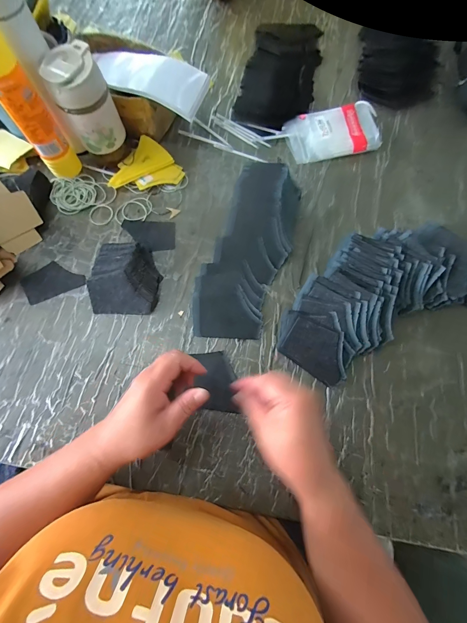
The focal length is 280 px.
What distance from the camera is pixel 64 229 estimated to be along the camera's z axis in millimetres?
485

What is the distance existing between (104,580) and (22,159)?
2.092 ft

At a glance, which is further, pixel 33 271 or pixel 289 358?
pixel 33 271

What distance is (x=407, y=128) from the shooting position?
55.1 cm

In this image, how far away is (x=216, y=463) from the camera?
0.367 meters

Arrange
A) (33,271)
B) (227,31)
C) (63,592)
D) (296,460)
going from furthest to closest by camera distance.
(227,31)
(33,271)
(296,460)
(63,592)

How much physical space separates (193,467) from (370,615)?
219 millimetres

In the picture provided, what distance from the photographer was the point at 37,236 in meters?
0.473

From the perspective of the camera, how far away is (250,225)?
46.2 cm

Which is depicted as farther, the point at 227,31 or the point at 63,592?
the point at 227,31

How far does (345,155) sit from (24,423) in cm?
68.7

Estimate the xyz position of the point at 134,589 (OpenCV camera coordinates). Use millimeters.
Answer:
(-68, 189, 189)

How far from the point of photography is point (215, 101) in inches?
22.99

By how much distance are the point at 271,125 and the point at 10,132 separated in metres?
0.509

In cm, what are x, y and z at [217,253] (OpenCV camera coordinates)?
(-2.7, -9.9, 47.1)

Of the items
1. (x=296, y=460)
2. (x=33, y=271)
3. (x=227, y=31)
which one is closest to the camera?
(x=296, y=460)

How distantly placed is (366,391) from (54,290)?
504mm

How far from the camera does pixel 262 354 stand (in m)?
0.416

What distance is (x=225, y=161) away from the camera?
0.536 m

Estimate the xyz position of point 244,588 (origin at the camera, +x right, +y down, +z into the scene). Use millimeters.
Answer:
(8, 204, 204)

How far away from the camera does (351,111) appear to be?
20.93 inches

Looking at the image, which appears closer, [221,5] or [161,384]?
[161,384]

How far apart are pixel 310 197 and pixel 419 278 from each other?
22.9cm
